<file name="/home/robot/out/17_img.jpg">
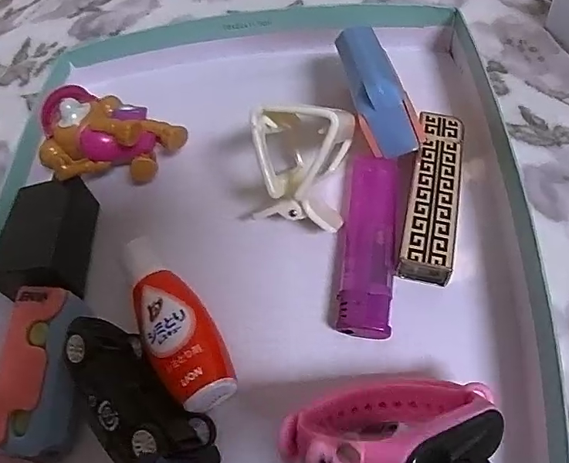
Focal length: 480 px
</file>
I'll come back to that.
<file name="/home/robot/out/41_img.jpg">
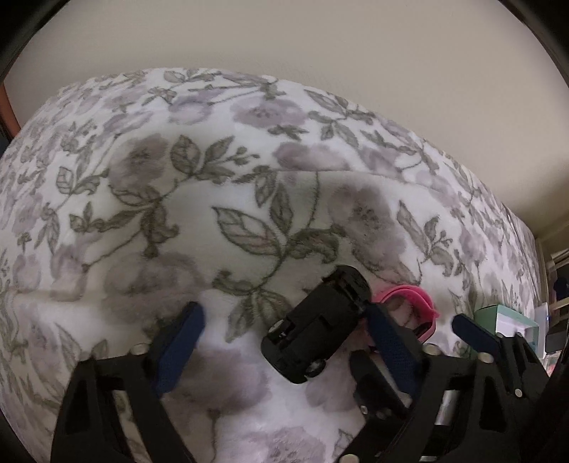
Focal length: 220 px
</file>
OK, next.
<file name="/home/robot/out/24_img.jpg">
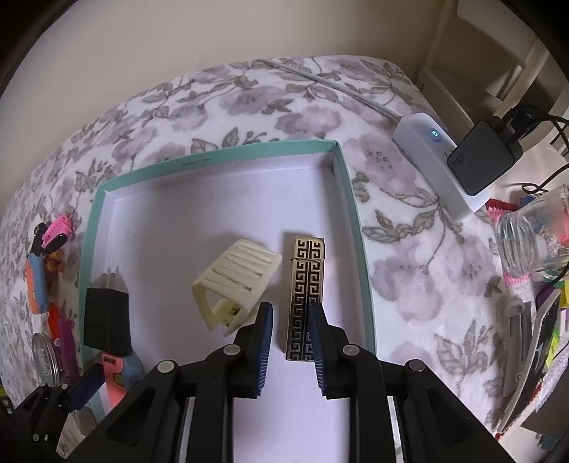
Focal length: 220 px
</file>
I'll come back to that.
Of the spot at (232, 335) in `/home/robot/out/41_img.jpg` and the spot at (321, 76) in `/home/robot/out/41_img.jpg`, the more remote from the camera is the spot at (321, 76) in `/home/robot/out/41_img.jpg`.
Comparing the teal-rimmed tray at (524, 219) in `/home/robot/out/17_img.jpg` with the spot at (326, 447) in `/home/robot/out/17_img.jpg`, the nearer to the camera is the spot at (326, 447) in `/home/robot/out/17_img.jpg`.
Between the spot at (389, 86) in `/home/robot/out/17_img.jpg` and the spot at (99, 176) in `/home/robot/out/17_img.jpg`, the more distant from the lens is the spot at (99, 176) in `/home/robot/out/17_img.jpg`.
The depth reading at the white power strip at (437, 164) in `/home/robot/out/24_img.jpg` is fifteen centimetres.
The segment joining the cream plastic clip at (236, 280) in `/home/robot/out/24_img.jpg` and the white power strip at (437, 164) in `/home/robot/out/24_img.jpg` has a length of nineteen centimetres.
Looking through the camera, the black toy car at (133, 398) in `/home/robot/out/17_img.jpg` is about fourteen centimetres away.
